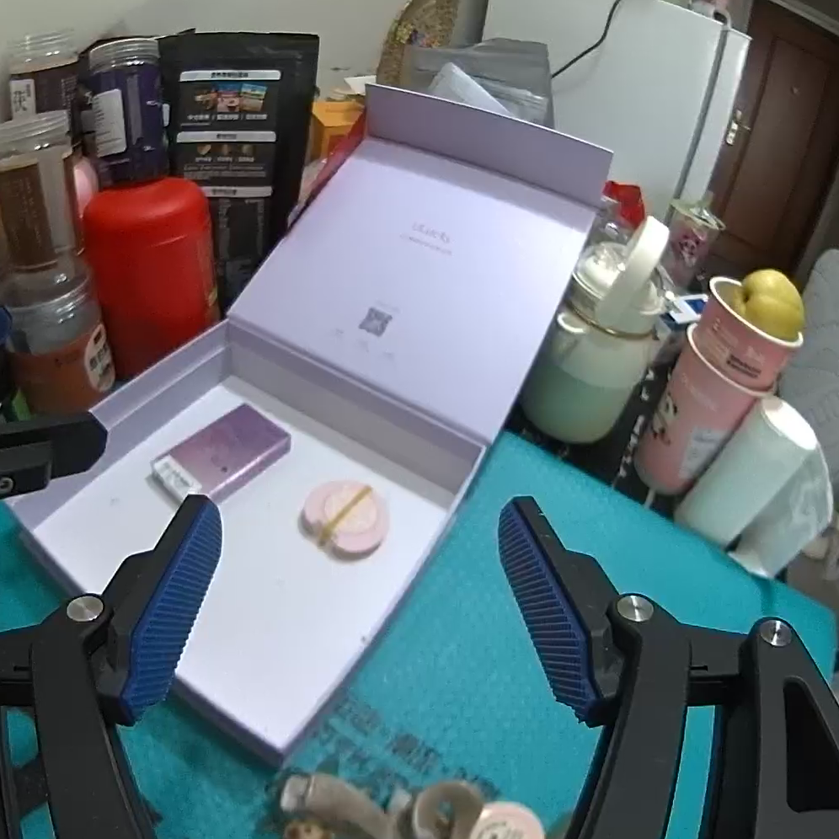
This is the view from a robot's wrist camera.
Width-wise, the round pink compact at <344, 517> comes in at 5.4 centimetres.
